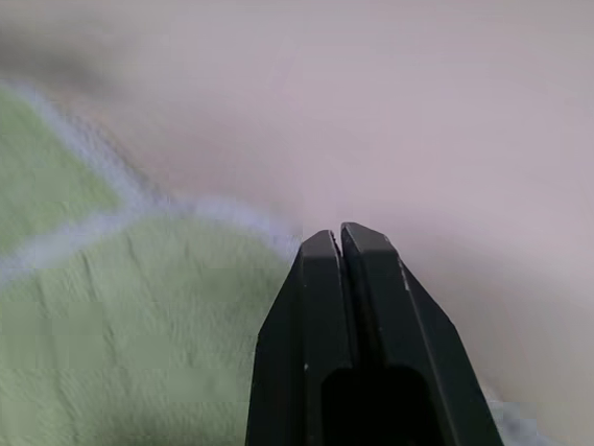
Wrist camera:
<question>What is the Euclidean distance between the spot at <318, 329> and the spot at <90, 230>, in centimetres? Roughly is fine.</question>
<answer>8 centimetres.</answer>
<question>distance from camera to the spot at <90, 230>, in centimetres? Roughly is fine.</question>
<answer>11 centimetres.</answer>
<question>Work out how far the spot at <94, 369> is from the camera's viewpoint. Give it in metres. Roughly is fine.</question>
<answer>0.09 metres.</answer>
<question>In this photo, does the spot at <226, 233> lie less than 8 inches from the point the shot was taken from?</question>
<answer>Yes.</answer>
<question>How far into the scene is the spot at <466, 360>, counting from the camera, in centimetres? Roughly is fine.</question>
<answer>6 centimetres.</answer>
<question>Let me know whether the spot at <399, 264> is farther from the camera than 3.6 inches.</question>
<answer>No.</answer>
